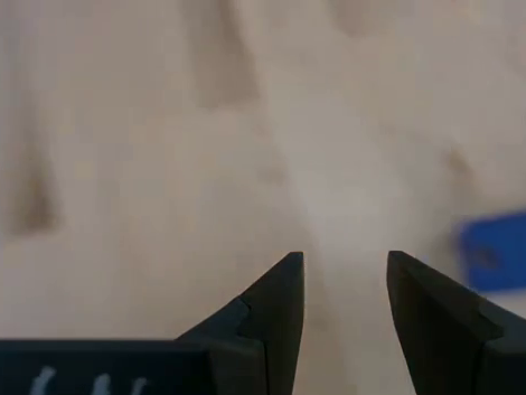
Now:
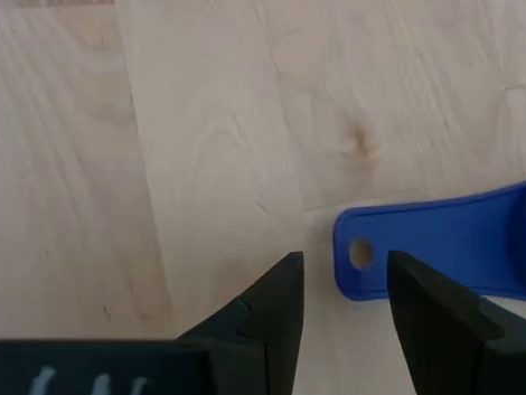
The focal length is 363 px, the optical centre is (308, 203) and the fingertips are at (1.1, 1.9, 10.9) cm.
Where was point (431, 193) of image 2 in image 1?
out of view
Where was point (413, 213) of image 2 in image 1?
[523, 218]
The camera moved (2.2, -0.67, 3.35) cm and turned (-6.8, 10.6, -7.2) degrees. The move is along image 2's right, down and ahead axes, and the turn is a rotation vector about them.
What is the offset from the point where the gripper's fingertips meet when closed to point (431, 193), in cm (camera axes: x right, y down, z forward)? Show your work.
Match in image 1: out of view, so can't triangulate
Depth by eye ≈ 13.6 cm
Right of the camera = (x - centre x) × depth / focal length = (431 - 308) × 13.6 / 363 = 4.6 cm
Down from the camera = (y - centre y) × depth / focal length = (193 - 203) × 13.6 / 363 = -0.4 cm
Offset = (right, down, depth) - fingertips = (4.6, -0.4, 13.6) - (1.1, 1.9, 10.9) = (3.5, -2.3, 2.7) cm
If I closed now, would that point be between the fingertips? no
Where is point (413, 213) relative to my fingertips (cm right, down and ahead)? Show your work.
Match in image 1: (523, 218)
Lens distortion: small
Corrected for the turn = (523, 218) rotated by (6.8, -10.6, 7.2) degrees = (440, 196)
Parallax in x = 440 - 413 = 27 px
Pixels from centre = 440 - 308 = 132 px
Depth = (focal length × move right - pixels from centre × move ahead) / parallax = (363 × 2.2 - 132 × 3.35) / 27 = (798.6 - 442.2) / 27 = 356.4 / 27 = 13.2 cm
Right of the camera = (x - centre x) × depth / focal length = (413 - 308) × 13.2 / 363 = 3.8 cm
Down from the camera = (y - centre y) × depth / focal length = (213 - 203) × 13.2 / 363 = 0.4 cm
Offset = (right, down, depth) - fingertips = (3.8, 0.4, 13.2) - (1.1, 1.9, 10.9) = (2.7, -1.5, 2.3) cm
If I closed now, would that point be between the fingertips? no
